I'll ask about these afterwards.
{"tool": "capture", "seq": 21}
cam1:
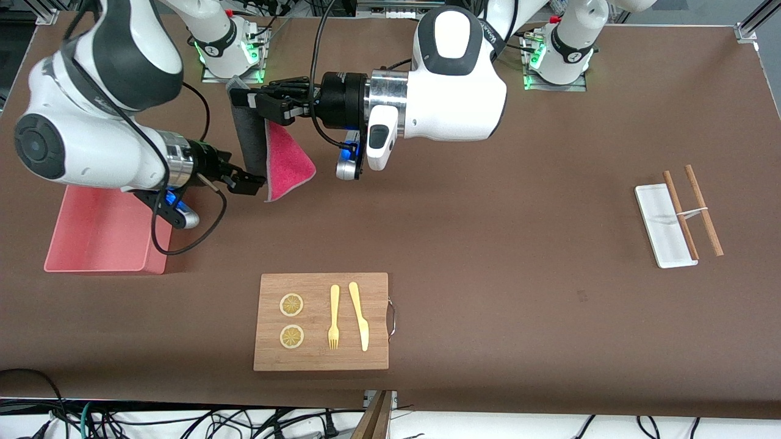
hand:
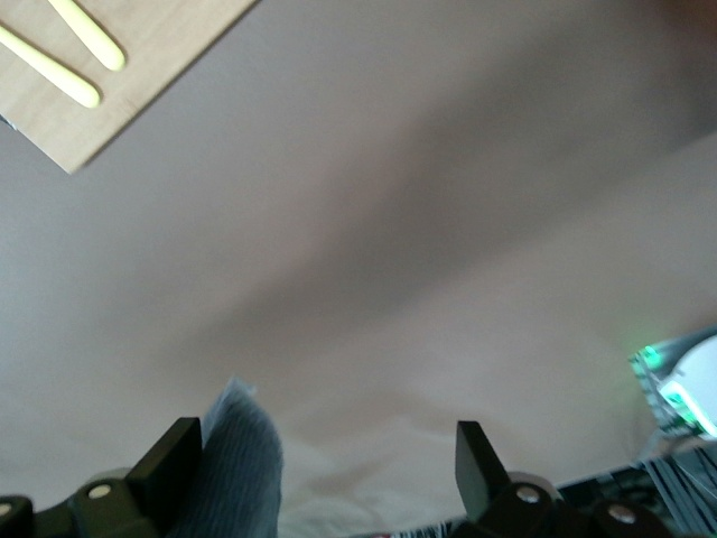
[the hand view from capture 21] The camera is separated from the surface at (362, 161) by 17.8 in.
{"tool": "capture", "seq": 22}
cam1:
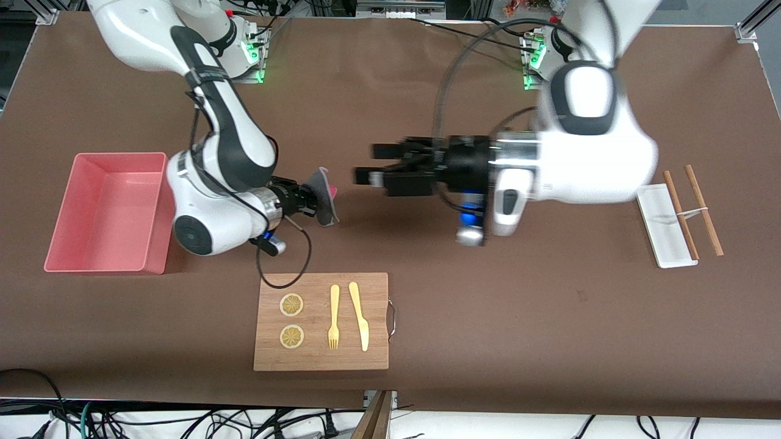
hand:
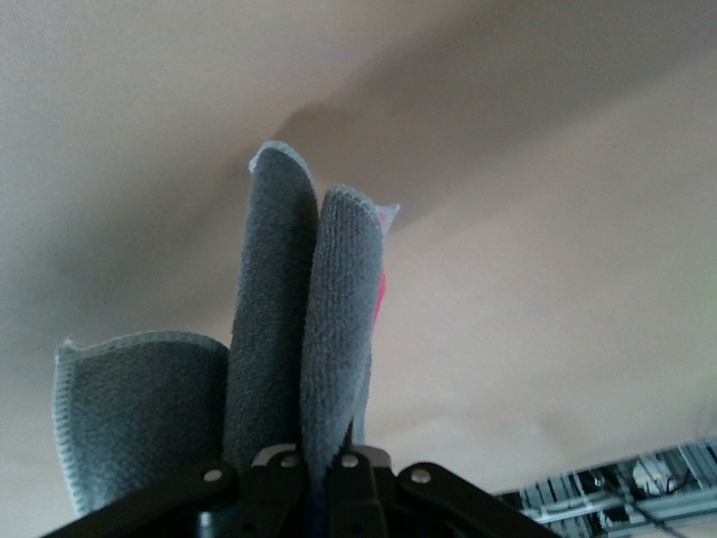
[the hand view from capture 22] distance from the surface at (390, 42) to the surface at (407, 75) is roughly 0.8 in
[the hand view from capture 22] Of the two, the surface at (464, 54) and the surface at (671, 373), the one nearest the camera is the surface at (464, 54).
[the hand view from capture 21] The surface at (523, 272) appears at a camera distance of 20.6 in.
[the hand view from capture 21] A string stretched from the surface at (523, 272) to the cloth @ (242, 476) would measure 17.8 in.
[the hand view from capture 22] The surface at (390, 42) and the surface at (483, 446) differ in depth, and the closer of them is the surface at (390, 42).
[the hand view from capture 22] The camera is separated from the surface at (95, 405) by 5.4 in.
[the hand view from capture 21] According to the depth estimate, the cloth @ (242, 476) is 5.6 in from the camera.
